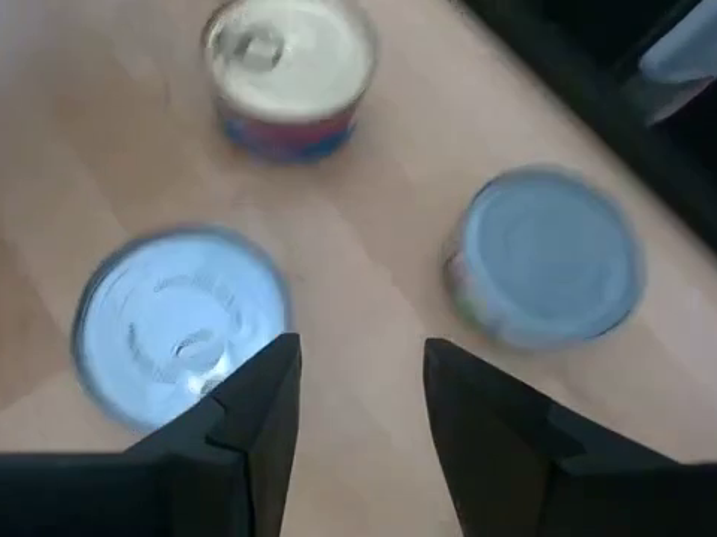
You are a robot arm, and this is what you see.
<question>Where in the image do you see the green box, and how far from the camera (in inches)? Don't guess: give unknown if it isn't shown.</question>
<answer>unknown</answer>
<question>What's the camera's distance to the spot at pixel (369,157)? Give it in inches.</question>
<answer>10.3 in</answer>
